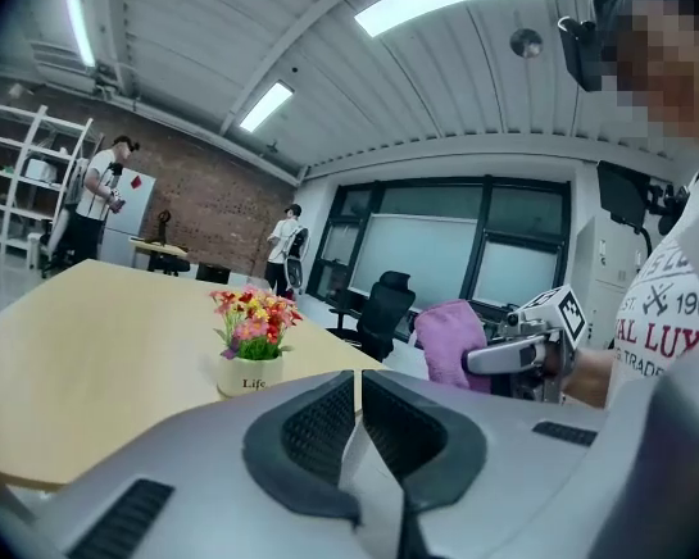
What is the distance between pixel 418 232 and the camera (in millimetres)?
2497

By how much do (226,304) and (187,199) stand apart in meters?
3.90

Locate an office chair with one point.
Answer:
(389,305)

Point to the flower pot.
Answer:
(250,376)

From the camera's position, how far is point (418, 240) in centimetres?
248.8

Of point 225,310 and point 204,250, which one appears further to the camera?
point 204,250

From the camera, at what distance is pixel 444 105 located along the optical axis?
4.832 ft

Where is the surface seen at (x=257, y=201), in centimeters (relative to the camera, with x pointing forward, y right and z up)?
(364.5, -191.1, 159.1)

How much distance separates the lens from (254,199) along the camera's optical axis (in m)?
3.60

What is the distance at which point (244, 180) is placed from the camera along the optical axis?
336.6cm

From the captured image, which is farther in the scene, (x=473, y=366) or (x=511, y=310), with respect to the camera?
(x=511, y=310)

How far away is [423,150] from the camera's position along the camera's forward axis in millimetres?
2115

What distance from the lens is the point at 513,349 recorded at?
154 millimetres

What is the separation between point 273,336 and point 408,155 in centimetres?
278.0

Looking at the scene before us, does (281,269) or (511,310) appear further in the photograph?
(281,269)

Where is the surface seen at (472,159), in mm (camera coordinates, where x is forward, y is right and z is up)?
(1770, 1403, 1389)

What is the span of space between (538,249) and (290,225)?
3037 millimetres

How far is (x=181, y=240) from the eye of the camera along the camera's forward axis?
9.297ft

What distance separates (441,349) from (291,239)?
2.55m
